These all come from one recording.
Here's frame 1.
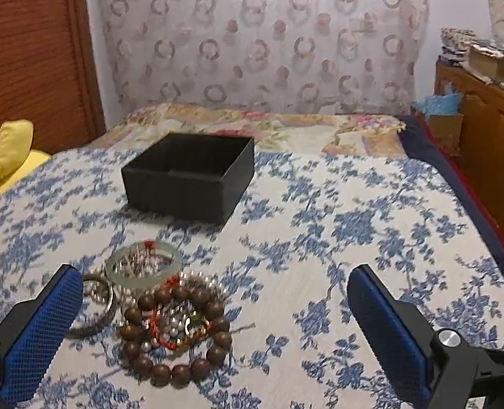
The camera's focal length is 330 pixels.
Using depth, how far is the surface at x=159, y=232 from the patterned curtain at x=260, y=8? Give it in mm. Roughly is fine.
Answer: 1999
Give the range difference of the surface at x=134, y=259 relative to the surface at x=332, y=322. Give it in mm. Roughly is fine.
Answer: 48
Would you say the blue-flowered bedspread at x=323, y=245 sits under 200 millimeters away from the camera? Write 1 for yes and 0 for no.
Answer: 0
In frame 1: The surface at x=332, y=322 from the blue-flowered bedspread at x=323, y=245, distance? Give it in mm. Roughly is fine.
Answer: 97
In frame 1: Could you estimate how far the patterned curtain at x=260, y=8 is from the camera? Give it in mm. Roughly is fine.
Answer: 1851
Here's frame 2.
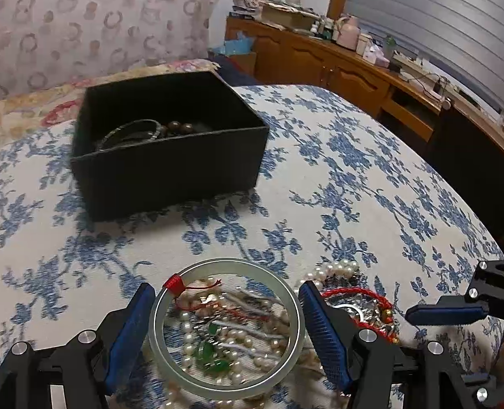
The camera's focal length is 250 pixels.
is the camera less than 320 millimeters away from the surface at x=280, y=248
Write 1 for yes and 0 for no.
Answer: 1
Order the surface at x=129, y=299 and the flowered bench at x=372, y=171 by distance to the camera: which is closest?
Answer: surface at x=129, y=299
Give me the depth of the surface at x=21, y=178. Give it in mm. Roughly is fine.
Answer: 165
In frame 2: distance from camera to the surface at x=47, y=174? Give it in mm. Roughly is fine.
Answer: 175
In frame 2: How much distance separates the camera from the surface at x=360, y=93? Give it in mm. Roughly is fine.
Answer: 1205
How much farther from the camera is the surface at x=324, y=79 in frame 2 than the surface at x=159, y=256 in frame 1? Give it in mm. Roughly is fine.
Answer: 1058
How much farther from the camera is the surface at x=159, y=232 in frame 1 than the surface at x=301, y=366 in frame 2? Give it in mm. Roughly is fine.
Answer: 236
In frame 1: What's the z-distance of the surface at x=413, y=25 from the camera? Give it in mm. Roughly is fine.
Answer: 1743
